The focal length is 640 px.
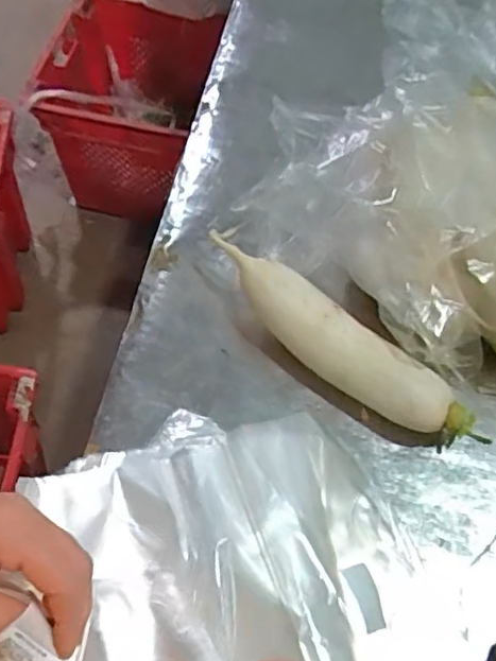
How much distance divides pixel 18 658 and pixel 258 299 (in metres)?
0.390

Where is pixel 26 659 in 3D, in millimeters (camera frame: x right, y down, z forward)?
(-114, 169, 304)

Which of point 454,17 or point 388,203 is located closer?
point 388,203

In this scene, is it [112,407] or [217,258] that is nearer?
[112,407]

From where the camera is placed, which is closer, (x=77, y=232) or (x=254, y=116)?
(x=254, y=116)

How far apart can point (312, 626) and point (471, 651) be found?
15.1cm

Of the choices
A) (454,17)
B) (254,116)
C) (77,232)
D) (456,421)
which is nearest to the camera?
(456,421)

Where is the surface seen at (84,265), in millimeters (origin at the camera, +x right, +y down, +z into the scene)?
(-482, -177, 1953)

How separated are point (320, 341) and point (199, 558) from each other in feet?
0.770

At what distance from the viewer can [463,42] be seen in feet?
2.035

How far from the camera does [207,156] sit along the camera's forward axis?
0.777 meters

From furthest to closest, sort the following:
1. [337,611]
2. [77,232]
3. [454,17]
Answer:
[77,232]
[454,17]
[337,611]

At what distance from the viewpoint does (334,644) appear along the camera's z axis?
39.7 centimetres

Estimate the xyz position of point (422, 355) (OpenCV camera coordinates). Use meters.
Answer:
(0.151, 0.025, 0.558)

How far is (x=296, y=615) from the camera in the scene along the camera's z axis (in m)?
0.410

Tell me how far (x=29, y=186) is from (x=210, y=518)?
1.562 m

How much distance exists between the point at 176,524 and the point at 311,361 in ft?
0.696

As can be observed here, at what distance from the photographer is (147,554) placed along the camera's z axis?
443 millimetres

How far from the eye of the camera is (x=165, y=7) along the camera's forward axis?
1.843 meters

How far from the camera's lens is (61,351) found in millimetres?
1707

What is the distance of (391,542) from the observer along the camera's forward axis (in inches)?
20.13

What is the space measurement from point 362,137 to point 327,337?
0.173 metres

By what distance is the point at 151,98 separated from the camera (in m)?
1.997
